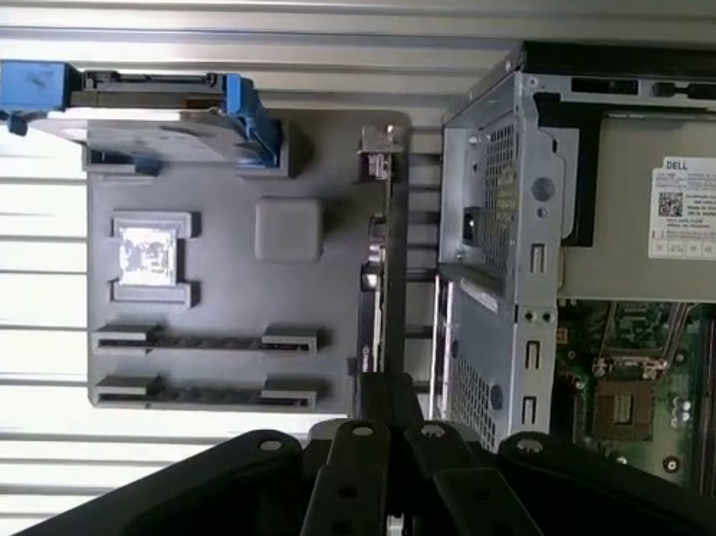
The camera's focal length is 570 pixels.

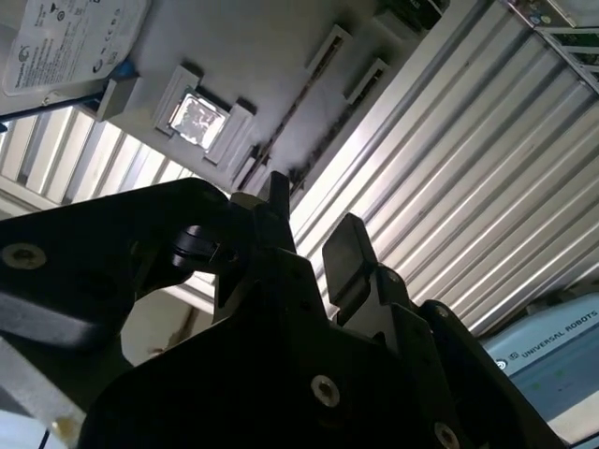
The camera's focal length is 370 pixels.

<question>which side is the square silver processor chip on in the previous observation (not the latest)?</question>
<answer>Left</answer>
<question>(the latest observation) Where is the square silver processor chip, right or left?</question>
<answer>Left</answer>
